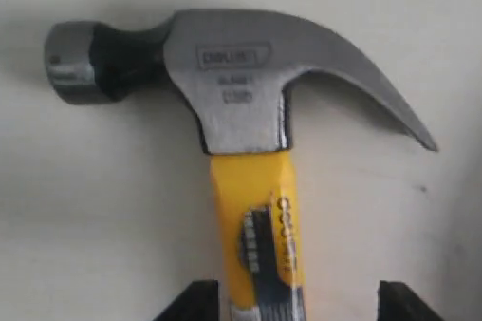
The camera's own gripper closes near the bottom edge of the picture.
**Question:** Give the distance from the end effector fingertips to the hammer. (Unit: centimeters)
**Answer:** 7.0 cm

